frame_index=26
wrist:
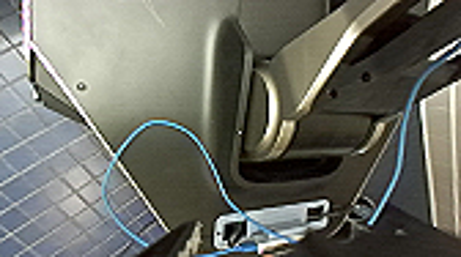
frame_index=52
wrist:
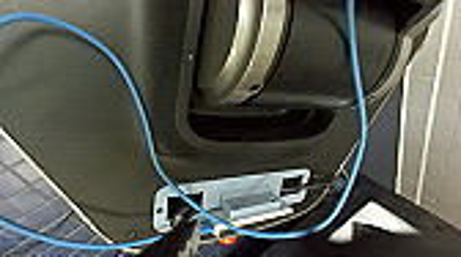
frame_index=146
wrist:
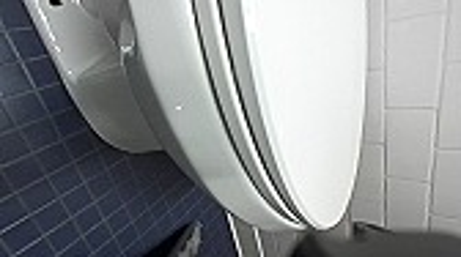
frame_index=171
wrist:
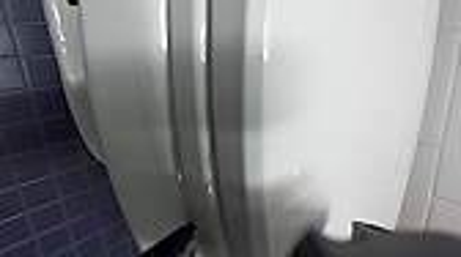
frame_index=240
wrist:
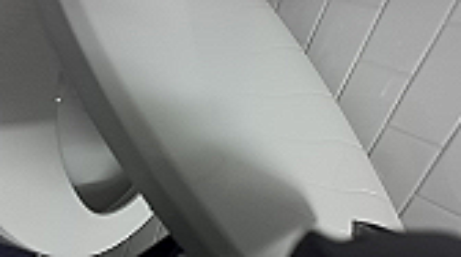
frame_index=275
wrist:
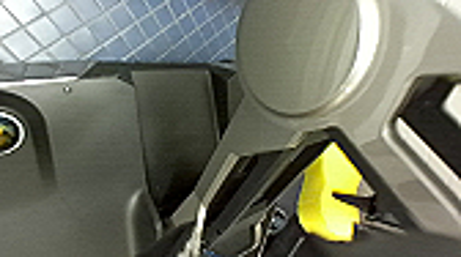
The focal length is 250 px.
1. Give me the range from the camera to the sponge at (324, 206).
52.1 centimeters
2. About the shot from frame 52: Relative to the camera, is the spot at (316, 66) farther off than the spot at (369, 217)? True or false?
False
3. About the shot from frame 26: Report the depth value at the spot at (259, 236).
36.5 centimeters
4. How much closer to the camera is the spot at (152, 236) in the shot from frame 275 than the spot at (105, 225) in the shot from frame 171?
12.9 centimeters
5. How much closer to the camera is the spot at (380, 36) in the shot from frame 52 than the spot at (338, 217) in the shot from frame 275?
32.8 centimeters
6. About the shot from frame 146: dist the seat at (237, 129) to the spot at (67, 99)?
45.6 centimeters
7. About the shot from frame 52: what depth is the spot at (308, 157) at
34.0 centimeters
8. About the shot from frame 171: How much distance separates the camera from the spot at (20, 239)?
42.9 centimeters
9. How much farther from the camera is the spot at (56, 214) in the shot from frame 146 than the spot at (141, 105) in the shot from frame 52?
28.7 centimeters
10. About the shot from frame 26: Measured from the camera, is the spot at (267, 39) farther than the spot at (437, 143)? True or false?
False
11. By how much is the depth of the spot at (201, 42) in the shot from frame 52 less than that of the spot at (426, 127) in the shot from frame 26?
88.7 centimeters
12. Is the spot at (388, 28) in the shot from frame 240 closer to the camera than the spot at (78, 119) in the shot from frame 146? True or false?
True
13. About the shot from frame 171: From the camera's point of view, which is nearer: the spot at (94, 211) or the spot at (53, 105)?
The spot at (53, 105)
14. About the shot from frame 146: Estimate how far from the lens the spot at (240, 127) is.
19.8 centimeters
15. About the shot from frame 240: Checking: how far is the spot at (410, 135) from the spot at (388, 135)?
2.8 centimeters
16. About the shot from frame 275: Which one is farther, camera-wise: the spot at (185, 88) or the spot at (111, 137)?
The spot at (185, 88)
